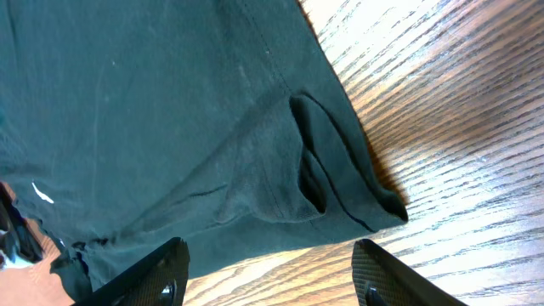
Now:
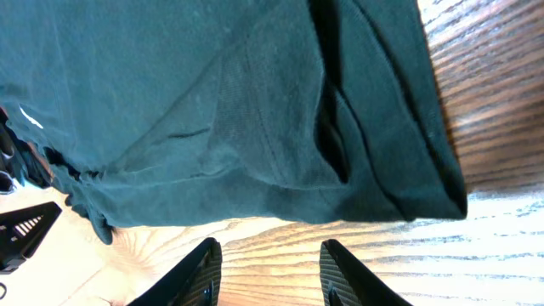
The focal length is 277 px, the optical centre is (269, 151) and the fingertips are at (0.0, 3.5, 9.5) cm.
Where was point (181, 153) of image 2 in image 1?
[199, 208]
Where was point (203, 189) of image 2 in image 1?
[215, 238]
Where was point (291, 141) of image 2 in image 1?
[286, 188]
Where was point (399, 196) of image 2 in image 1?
[361, 217]
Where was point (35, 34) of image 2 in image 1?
[70, 124]
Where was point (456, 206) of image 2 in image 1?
[396, 216]
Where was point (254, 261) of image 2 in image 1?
[259, 304]
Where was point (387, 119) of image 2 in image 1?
[342, 169]
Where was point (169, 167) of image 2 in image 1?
[187, 222]
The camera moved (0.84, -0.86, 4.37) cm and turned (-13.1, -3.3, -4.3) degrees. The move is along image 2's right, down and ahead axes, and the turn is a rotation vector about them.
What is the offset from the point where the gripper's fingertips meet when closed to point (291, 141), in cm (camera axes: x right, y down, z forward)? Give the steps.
In image 1: (286, 188)
Lens distortion: small
With the camera's turn undone = (286, 188) rotated by (13.1, 3.3, 4.3) degrees = (302, 126)
Disparity in y = 126 − 141 = -15 px
Pixels from centre = 126 − 151 = -25 px
Depth = (focal length × move down − pixels from centre × move ahead) ÷ disparity = (277 × (-0.86) − (-25) × 4.37) ÷ (-15) = (-238.22 − (-109.25)) ÷ (-15) = -128.97 ÷ (-15) = 8.6 cm
Right of the camera = (x − centre x) × depth ÷ focal length = (291 − 269) × 8.6 ÷ 277 = 0.7 cm
Down from the camera = (y − centre y) × depth ÷ focal length = (141 − 151) × 8.6 ÷ 277 = -0.3 cm
Offset = (right, down, depth) − fingertips = (0.7, -0.3, 8.6) − (0.0, 3.5, 9.5) = (0.7, -3.8, -0.9) cm
Is that point where the fingertips would close? no
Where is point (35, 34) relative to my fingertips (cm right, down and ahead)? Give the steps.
In image 1: (70, 124)
Lens distortion: small
With the camera's turn undone = (70, 124) rotated by (13.1, 3.3, 4.3) degrees = (88, 45)
Disparity in x = 88 − 35 = 53 px
Pixels from centre = 88 − 269 = -181 px
Depth = (focal length × move right − pixels from centre × move ahead) ÷ disparity = (277 × 0.84 − (-181) × 4.37) ÷ 53 = (232.68 − (-790.97)) ÷ 53 = 1023.65 ÷ 53 = 19.3 cm
Right of the camera ≈ -16.6 cm
Down from the camera ≈ -8.2 cm
Offset = (right, down, depth) − fingertips = (-16.6, -8.2, 19.3) − (0.0, 3.5, 9.5) = (-16.6, -11.7, 9.8) cm
Is that point where the fingertips would close? no
